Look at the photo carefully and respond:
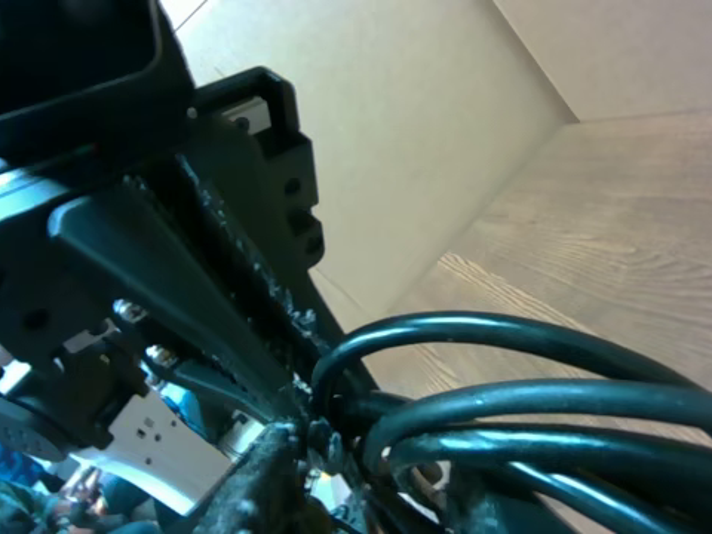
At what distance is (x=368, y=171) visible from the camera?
998 millimetres

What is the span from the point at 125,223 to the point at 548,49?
954 mm

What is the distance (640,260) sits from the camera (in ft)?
1.887

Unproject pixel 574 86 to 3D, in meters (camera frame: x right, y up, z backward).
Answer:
(0.422, 0.347, -0.898)

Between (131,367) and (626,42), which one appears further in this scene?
(626,42)

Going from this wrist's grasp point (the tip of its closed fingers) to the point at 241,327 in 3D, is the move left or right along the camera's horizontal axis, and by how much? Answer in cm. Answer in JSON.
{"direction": "left", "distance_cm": 3.0}

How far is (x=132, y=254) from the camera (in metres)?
0.104

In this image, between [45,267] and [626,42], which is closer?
[45,267]

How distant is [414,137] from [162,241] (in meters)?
0.946

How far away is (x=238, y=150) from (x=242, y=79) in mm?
35

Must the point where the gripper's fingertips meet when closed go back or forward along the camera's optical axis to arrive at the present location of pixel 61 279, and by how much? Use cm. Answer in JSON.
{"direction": "forward", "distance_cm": 2.8}

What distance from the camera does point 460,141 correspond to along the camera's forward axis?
1016 mm

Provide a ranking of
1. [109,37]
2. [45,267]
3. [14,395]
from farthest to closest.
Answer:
[14,395]
[45,267]
[109,37]

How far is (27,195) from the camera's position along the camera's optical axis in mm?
108

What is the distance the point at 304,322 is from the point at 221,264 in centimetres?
2.6

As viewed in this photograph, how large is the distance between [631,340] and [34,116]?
55.4 centimetres

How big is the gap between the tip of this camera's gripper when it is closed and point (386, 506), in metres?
0.016

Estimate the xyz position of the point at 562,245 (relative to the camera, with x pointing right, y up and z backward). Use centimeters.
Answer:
(32.0, 3.3, -72.5)

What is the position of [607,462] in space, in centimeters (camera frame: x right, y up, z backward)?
(3.2, -2.5, -6.0)

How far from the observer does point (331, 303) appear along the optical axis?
1.044 m

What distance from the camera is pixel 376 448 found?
0.085 meters

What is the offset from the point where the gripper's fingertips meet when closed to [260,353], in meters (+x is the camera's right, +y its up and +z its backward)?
(-0.025, 0.016, -0.007)

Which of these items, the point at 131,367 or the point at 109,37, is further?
the point at 131,367

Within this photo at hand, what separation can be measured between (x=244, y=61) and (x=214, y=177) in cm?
88.9

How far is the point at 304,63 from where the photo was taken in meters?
0.930

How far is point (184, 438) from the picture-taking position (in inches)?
16.36

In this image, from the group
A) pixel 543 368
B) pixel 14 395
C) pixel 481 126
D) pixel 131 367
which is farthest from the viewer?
pixel 481 126
